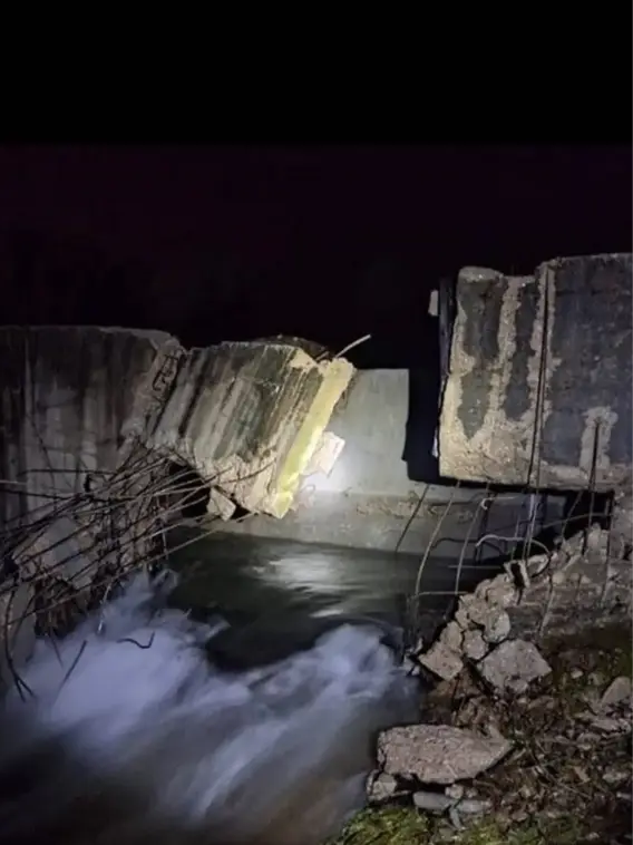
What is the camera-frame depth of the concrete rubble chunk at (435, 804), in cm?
490.6
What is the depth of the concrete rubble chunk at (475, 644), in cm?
608.6
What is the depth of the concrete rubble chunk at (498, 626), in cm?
612.1
